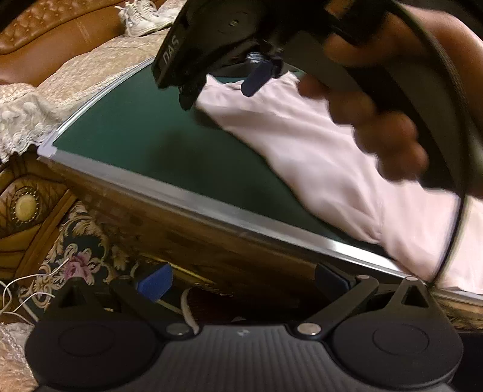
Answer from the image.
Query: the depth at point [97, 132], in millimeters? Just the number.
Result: 235
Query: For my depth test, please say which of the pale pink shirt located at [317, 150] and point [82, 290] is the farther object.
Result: pale pink shirt located at [317, 150]
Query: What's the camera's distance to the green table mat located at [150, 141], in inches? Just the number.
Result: 8.7
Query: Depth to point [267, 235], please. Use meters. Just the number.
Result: 0.170
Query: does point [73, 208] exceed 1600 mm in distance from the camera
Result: No
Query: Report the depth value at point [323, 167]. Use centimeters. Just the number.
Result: 20.3
